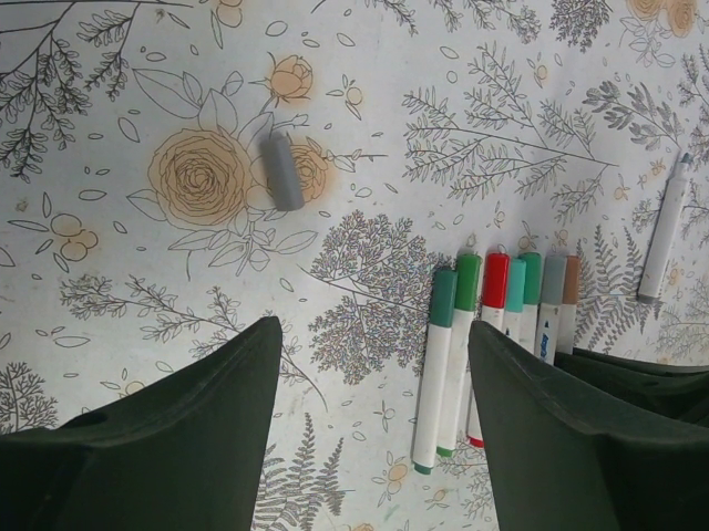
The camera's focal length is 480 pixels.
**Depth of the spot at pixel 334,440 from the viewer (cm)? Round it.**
25 centimetres

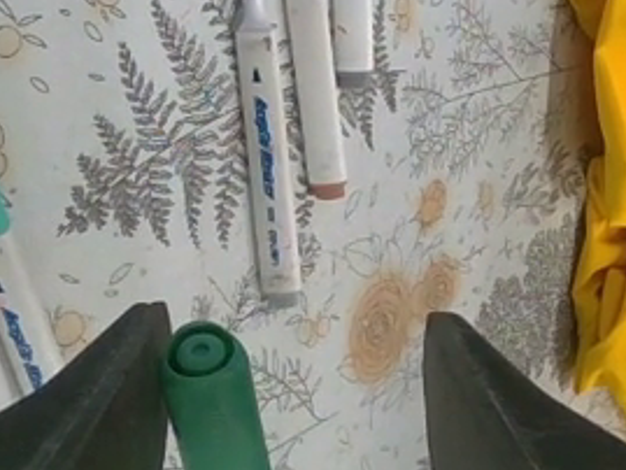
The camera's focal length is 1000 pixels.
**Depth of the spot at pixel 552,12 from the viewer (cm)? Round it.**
47 centimetres

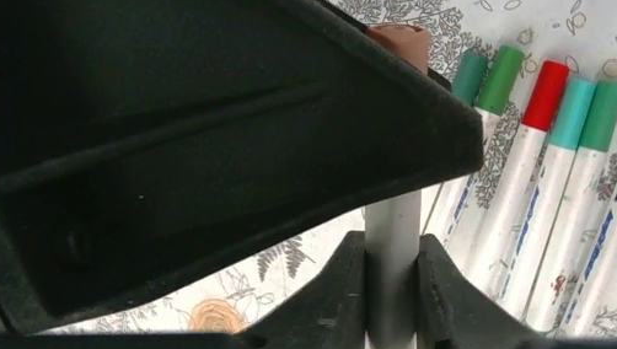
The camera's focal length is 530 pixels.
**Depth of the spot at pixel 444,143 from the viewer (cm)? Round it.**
10 centimetres

